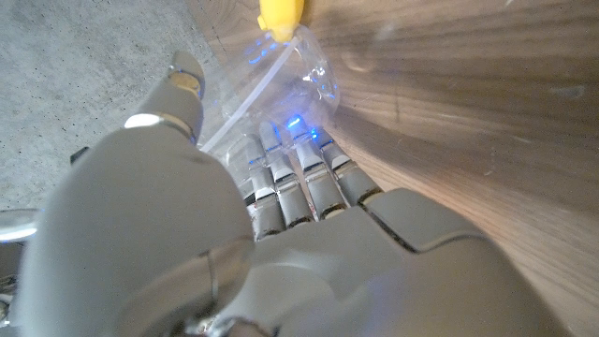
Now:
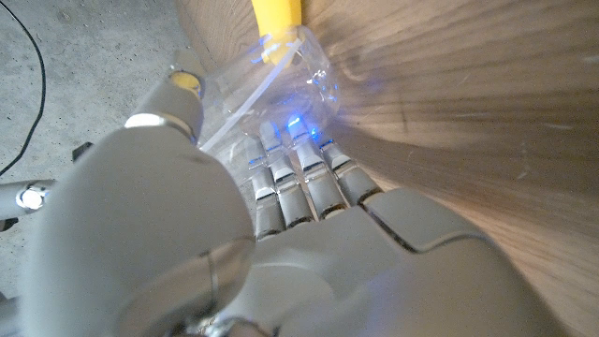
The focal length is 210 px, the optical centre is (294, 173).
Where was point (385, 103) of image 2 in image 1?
[381, 92]
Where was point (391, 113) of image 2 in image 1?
[386, 102]
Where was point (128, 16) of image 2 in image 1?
out of view
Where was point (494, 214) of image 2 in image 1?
[463, 200]
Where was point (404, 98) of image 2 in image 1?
[399, 91]
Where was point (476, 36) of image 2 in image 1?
[468, 49]
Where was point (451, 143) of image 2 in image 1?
[435, 138]
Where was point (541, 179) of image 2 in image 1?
[502, 178]
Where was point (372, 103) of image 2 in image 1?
[370, 90]
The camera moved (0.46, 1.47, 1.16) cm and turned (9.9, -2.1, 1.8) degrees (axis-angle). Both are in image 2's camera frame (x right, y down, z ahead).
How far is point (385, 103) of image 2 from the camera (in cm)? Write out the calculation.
Same point in image 1: (381, 92)
Lens distortion: small, but non-square pixels can throw off triangulation
Depth by eye: about 14.0 cm
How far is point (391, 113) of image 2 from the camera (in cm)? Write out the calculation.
Same point in image 1: (386, 102)
Lens distortion: small, but non-square pixels can throw off triangulation
Depth by eye: about 14.0 cm
